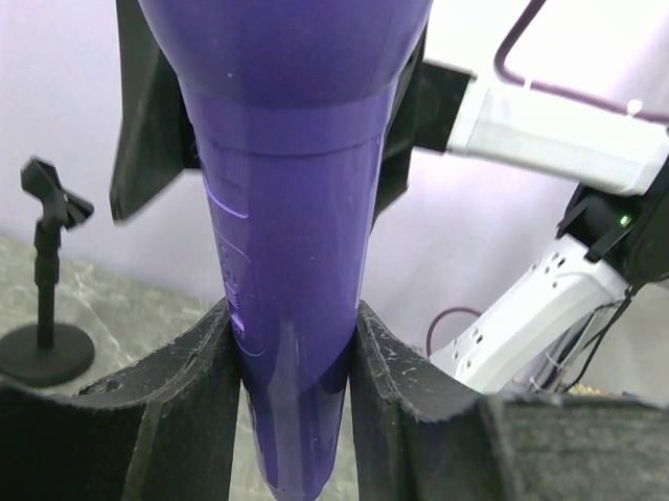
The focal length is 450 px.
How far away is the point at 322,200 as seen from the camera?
7.8 cm

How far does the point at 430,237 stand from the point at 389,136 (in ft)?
1.691

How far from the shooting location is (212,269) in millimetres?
767

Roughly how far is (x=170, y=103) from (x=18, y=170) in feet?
2.304

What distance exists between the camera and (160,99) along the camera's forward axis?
0.190m

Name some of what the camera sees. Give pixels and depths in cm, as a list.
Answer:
- purple microphone (294, 209): 7.8 cm

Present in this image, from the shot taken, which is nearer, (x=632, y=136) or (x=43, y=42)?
(x=632, y=136)

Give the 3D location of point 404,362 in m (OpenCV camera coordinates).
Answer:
(0.014, 0.023, 0.091)

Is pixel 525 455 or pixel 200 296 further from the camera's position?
pixel 200 296

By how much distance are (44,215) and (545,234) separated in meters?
0.666

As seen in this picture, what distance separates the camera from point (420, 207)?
0.698 metres

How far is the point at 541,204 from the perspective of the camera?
680 mm

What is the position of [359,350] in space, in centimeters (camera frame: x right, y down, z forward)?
(0.6, 2.4, 10.9)

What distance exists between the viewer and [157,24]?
0.199 feet

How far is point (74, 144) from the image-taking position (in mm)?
707

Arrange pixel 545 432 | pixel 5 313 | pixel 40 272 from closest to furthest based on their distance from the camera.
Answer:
pixel 545 432 < pixel 40 272 < pixel 5 313

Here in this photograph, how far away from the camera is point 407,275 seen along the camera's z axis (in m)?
0.744

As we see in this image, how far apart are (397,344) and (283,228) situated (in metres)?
0.040
